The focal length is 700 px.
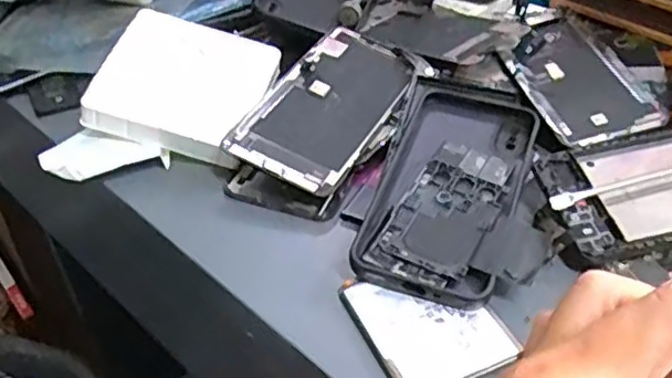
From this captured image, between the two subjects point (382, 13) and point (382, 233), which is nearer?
point (382, 233)

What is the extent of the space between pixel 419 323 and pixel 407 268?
29mm

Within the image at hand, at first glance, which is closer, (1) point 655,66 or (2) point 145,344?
(1) point 655,66

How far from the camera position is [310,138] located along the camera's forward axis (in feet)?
1.379

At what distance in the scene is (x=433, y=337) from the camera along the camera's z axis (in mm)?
329

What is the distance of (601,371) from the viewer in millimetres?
230

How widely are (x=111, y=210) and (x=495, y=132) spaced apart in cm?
73.9

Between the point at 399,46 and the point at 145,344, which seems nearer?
the point at 399,46

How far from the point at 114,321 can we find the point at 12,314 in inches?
5.78

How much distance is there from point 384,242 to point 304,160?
80 mm

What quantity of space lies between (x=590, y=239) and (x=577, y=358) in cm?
13.7

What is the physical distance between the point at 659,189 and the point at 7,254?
87.8 centimetres

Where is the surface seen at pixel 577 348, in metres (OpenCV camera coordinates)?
(0.082, 0.054, 0.235)

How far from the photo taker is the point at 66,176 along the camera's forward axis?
41.3 cm

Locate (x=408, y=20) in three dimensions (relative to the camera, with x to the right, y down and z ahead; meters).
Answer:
(0.055, -0.127, 0.527)

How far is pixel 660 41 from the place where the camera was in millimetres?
472

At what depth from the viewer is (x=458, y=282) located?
0.342 meters

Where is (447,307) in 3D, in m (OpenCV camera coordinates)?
(0.054, 0.058, 0.340)

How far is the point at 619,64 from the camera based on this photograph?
1.480ft

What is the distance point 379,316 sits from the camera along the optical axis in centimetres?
33.7

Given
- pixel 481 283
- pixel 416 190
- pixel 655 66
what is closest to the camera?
pixel 481 283

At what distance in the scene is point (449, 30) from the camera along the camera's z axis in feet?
1.620

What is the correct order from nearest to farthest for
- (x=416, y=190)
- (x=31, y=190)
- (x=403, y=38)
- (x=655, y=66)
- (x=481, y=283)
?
(x=481, y=283) < (x=416, y=190) < (x=655, y=66) < (x=403, y=38) < (x=31, y=190)
